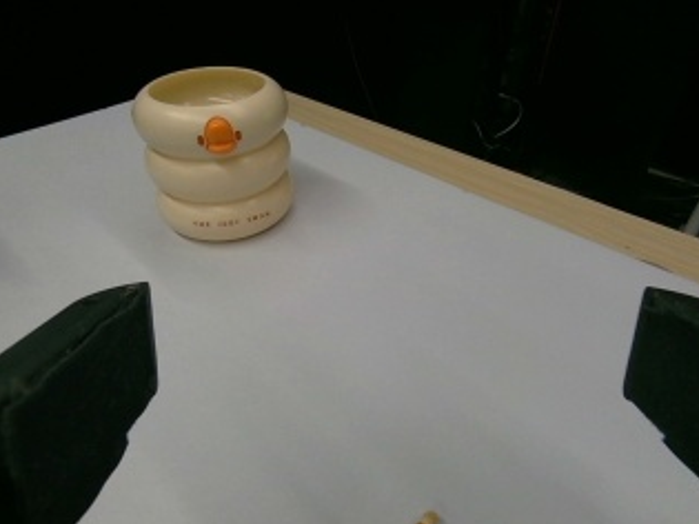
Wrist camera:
Input: Looking at this photo, is the point at x=520, y=411 farther from the camera than the point at x=180, y=76? (Y/N)
Output: N
Input: Estimate the distance from the camera to the point at x=680, y=434. A rough figure will do. Don't use digits.
Output: Seventy-seven millimetres
Input: Report the point-to-point distance between the point at x=460, y=121 and the point at x=680, y=434. A rough figure will do. Don't use digits.
Output: One thousand six hundred thirty-two millimetres
Input: Where along the depth axis is the point at x=460, y=121, counting from the camera? A rough figure will do. Don't use digits.
Output: One thousand six hundred one millimetres
Input: What distance is the point at x=360, y=283 from the camera at? A rough figure will do. Don't use digits.
Output: Three hundred fifteen millimetres
Input: Find the depth of the point at x=498, y=216. A rough figure will do. Don't use digits.
Output: Three hundred seventy-six millimetres
Input: How far does the camera sit from the point at x=322, y=238? A rough figure will do. Don't use digits.
Output: Three hundred fifty-two millimetres
